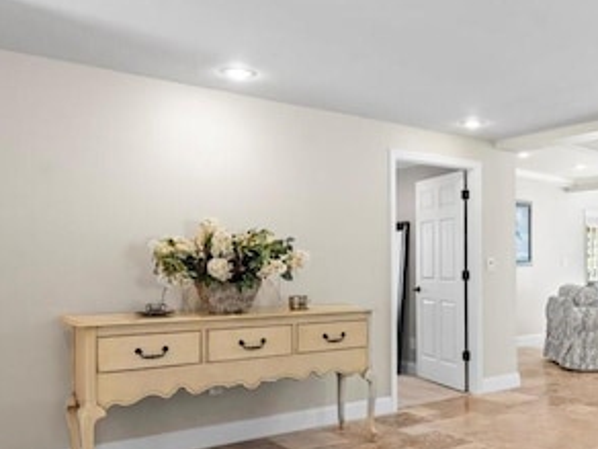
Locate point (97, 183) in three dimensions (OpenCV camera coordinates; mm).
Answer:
(-1153, -228, 4122)

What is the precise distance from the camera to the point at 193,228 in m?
4.35

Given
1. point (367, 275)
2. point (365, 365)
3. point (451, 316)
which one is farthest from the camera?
point (451, 316)

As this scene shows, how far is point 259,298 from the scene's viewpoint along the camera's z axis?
14.7 ft

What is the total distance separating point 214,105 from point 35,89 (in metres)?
1.03

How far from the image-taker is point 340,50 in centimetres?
355

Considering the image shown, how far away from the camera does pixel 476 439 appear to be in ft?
13.3

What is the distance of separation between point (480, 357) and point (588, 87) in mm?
2745

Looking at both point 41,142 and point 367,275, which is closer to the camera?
point 41,142

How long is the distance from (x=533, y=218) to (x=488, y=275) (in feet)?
11.8

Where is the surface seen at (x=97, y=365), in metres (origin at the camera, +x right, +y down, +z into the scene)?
(-0.98, 0.73, 3.41)

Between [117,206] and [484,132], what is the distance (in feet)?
10.1

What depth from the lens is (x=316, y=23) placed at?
3205 millimetres

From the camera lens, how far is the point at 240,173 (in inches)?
179

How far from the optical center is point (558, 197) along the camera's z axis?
9151mm

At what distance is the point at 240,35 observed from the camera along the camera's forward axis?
346 cm

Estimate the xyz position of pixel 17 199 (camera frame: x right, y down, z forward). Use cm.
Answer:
(-151, -12, 393)

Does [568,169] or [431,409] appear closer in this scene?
[431,409]

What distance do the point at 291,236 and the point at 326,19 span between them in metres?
1.89

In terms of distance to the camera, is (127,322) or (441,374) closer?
(127,322)

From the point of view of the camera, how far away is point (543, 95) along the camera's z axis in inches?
164

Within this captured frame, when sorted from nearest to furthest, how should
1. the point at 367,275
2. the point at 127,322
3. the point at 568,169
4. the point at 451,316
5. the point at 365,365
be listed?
1. the point at 127,322
2. the point at 365,365
3. the point at 367,275
4. the point at 451,316
5. the point at 568,169

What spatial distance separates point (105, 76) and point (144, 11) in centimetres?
105
